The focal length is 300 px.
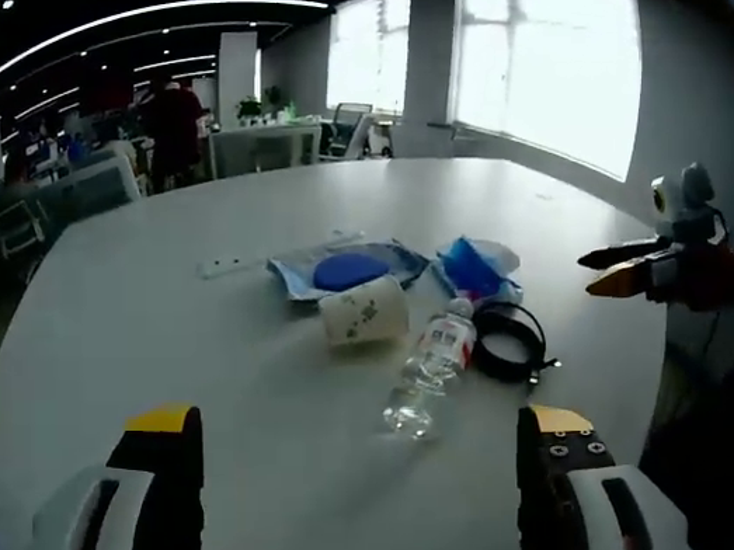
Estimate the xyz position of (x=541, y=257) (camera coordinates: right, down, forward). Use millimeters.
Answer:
(332, -33, 502)

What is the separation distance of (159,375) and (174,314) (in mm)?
105

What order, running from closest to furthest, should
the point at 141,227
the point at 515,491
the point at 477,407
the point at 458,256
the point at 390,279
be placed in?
the point at 515,491, the point at 477,407, the point at 390,279, the point at 458,256, the point at 141,227

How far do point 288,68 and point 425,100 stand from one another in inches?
132.34

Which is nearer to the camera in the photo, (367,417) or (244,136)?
(367,417)

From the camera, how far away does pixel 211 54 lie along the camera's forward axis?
12.675ft

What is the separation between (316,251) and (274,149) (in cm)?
80.5

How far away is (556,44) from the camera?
1330mm

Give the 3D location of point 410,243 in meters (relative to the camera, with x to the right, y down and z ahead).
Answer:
(0.076, -0.055, 0.520)

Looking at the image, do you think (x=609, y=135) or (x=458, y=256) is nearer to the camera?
(x=458, y=256)

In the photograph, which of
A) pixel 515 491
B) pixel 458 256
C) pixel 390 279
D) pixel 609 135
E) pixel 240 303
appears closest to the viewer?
pixel 515 491

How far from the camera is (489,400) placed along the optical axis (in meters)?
0.267

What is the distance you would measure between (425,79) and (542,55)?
3.998 feet

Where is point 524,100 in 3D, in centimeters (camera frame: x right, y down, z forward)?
(121.6, -135.6, 179.4)

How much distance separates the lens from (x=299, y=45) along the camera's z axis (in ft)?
12.697

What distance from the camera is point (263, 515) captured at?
0.170 metres

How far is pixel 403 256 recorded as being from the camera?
0.453 m

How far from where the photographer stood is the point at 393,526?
17.0 centimetres

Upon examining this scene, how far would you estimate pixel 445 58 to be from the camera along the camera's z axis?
6.944 feet

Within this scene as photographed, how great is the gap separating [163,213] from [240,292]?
1.585 ft

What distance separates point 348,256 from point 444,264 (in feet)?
0.491

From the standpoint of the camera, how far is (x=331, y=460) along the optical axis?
0.219 metres

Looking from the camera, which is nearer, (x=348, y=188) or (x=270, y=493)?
(x=270, y=493)
